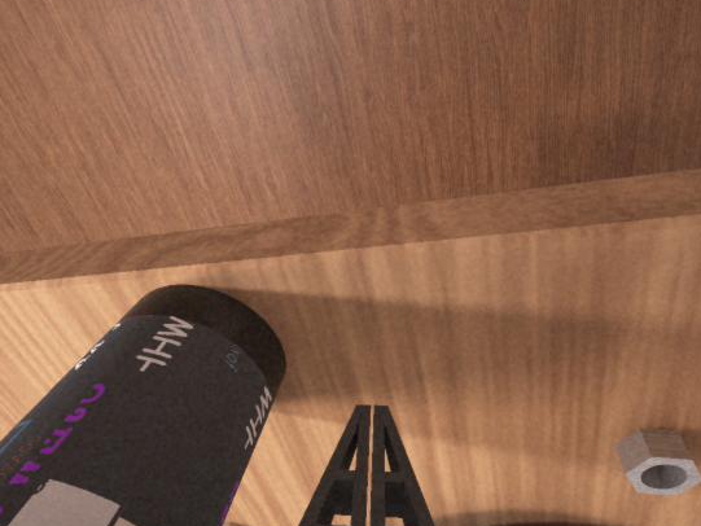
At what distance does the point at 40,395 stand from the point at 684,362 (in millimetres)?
238

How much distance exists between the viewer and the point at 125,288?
0.14 meters

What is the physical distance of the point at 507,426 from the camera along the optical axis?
0.481 ft

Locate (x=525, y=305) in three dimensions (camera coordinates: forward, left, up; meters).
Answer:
(0.118, -0.049, -0.012)

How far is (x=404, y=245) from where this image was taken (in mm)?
117

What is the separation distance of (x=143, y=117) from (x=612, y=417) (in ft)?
2.83

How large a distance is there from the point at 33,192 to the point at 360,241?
1.07 meters

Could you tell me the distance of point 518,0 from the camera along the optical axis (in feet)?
1.91

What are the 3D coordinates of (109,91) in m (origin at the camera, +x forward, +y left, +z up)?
(0.780, 0.428, 0.307)

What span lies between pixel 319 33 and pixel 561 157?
437 mm

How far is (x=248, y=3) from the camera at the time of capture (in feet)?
2.15

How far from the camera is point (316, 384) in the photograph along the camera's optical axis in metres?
0.15

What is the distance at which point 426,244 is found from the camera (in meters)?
0.12

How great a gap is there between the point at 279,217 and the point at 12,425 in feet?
2.19

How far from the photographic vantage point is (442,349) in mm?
133

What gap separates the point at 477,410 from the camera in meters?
0.14

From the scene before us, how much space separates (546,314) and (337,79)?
655 millimetres

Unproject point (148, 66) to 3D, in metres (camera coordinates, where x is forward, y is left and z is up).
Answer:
(0.741, 0.343, 0.335)
